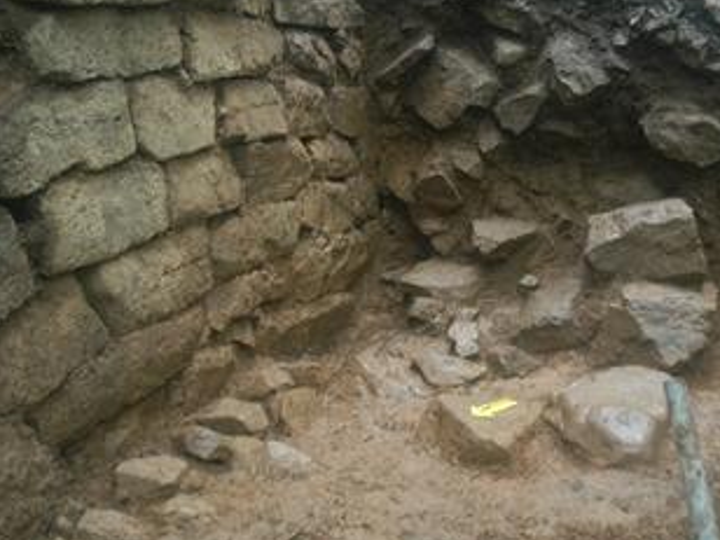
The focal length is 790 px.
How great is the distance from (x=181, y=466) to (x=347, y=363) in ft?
3.39

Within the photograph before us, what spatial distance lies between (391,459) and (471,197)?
151 centimetres

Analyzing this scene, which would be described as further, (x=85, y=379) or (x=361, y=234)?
(x=361, y=234)

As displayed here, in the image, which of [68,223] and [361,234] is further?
[361,234]

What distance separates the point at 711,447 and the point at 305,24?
2.50m

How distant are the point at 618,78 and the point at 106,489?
8.99 ft

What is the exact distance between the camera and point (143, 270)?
2.80 metres

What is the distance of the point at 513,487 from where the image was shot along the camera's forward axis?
2843mm

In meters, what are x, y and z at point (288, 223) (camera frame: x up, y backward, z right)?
(0.21, -3.45, -0.30)

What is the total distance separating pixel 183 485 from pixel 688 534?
1.69 m

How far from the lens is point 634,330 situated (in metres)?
3.31

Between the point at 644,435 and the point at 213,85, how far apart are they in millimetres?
2100

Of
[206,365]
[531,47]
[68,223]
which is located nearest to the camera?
[68,223]

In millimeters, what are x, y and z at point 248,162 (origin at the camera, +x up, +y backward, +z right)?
(441, -3246, -439)

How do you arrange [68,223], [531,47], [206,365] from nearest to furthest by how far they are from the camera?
[68,223], [206,365], [531,47]

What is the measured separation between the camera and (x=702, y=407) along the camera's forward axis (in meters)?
3.11

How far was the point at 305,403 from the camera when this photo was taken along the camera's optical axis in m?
3.32

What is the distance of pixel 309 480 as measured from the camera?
2906 millimetres

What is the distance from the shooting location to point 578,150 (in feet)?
12.5

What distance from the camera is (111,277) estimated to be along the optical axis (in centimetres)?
268

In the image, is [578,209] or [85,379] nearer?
[85,379]

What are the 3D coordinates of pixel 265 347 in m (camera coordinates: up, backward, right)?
(-0.31, -3.41, -0.38)

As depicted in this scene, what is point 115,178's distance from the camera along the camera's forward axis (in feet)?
8.78
